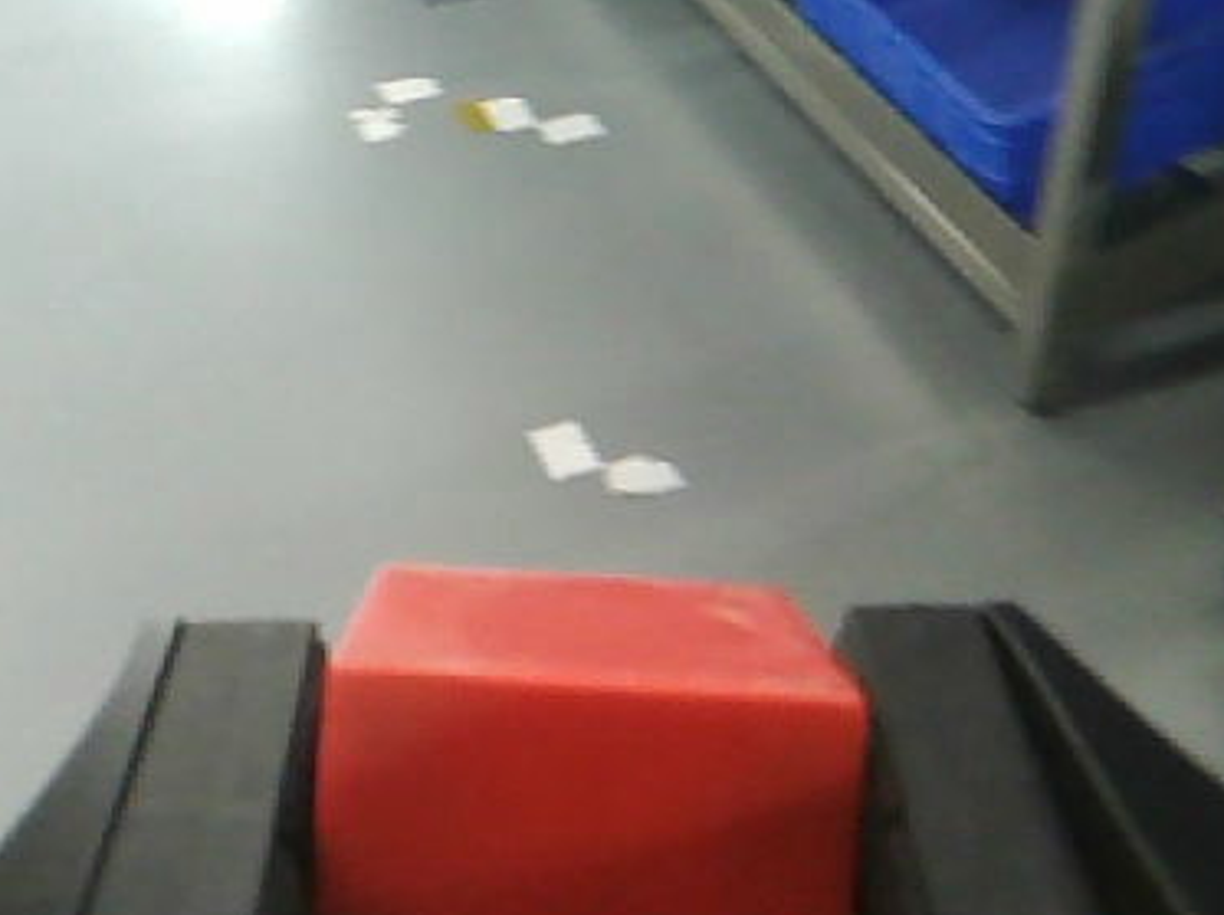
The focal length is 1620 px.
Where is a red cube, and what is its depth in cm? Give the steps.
Position in the image: (592, 778)
Edge pixels: (319, 844), (854, 844)
Size in the image = 854 - 319 = 535 px
True size ≈ 3.4 cm
Distance from the camera = focal length × true size / size in the image = 1620 × 3.4 / 535 = 10.3 cm
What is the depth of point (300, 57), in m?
2.061
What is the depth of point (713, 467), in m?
1.501
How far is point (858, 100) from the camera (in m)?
1.678
